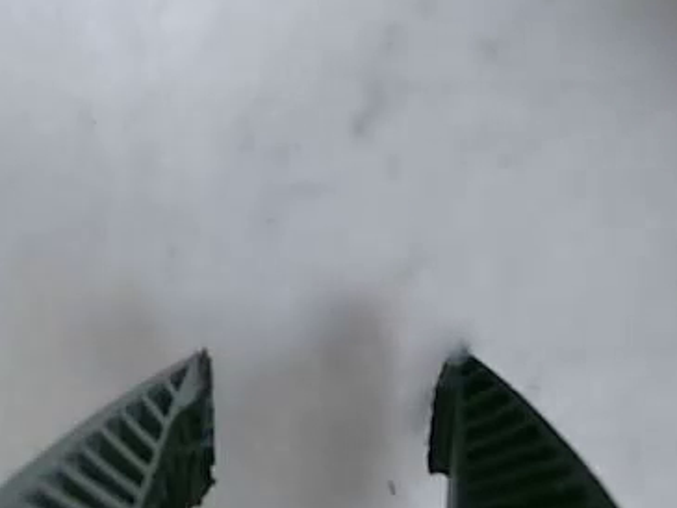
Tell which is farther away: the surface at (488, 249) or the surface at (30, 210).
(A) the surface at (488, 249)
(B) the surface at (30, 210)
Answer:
(B)
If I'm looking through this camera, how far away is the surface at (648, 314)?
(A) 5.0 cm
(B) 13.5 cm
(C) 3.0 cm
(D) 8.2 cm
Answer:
(B)
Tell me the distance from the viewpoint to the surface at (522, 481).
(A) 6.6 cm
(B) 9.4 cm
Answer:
(B)
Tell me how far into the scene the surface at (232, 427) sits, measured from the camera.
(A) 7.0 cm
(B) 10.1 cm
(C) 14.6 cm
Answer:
(C)
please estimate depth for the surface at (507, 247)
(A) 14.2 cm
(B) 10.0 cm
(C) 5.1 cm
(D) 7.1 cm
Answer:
(A)
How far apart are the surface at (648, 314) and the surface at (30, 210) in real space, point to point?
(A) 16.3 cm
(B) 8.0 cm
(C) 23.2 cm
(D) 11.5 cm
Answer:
(D)
